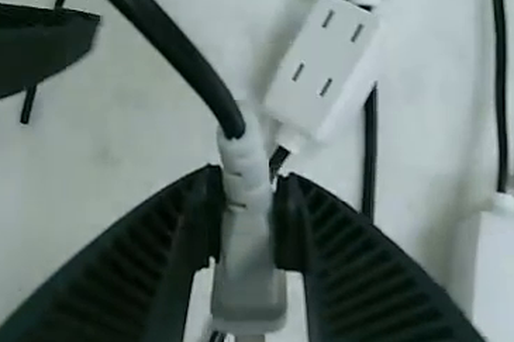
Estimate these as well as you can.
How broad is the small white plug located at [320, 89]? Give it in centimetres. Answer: 3.3 cm wide.
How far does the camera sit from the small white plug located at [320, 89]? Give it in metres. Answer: About 0.228 m from the camera.
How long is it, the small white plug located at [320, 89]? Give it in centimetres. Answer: Roughly 5.8 cm.
